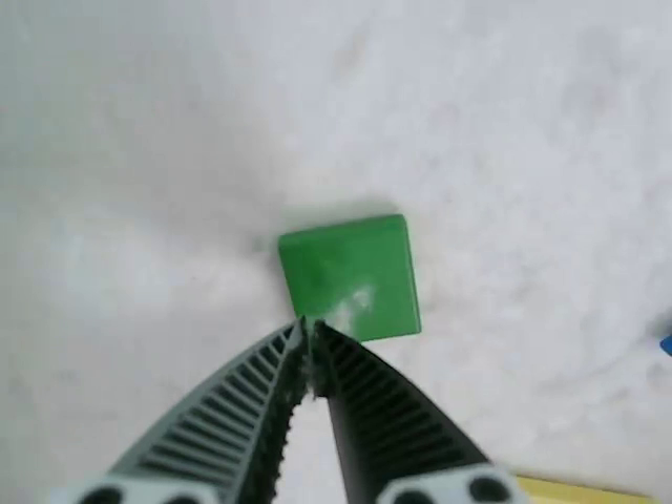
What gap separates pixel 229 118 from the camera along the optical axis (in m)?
0.123

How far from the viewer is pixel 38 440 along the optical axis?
0.551 ft

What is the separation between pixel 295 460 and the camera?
0.172m

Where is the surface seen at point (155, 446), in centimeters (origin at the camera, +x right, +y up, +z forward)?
(-3.1, -3.4, 8.3)

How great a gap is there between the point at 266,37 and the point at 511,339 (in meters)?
0.114

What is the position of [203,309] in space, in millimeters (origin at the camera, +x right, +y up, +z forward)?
(-41, -17, 146)

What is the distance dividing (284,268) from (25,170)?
7.4cm

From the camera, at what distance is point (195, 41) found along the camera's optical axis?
0.379ft

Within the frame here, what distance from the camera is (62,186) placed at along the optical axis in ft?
0.427

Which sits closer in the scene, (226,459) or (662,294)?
(226,459)

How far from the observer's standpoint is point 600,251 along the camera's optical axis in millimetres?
139

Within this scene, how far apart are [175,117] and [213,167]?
16mm

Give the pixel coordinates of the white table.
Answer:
(504, 126)

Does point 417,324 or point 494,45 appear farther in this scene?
point 417,324

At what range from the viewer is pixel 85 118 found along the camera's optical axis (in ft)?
0.403

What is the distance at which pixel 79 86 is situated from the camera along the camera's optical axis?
0.120 meters

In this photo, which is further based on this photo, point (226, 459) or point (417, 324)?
point (417, 324)

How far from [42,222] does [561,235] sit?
14.8cm
